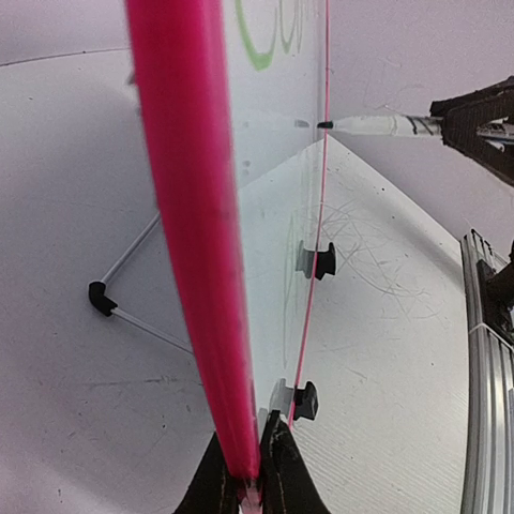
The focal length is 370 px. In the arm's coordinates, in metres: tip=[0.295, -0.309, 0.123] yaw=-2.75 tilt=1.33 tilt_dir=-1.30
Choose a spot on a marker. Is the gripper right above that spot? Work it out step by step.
Marker: at (392, 125)
Where the gripper would land: (159, 493)
Gap right in the image ≈ 0.037 m
Gap up in the image ≈ 0.117 m
Image right, in the arm's axes = (cos(yaw), sin(yaw)) = (cos(-2.75), sin(-2.75)) = (-0.924, -0.382)
Image up, in the arm's axes = (-sin(yaw), cos(yaw)) = (0.382, -0.924)
Move = gap right × image right + gap up × image up = 0.037 × (-0.924, -0.382) + 0.117 × (0.382, -0.924) = (0.011, -0.122) m
New position = tip + move = (0.295, -0.309) + (0.011, -0.122) = (0.306, -0.431) m
Distance to move = √(0.011² + (-0.122)²) = 0.122 m
Lined up (within 0.02 m)? 0.122 ≥ 0.02, so no
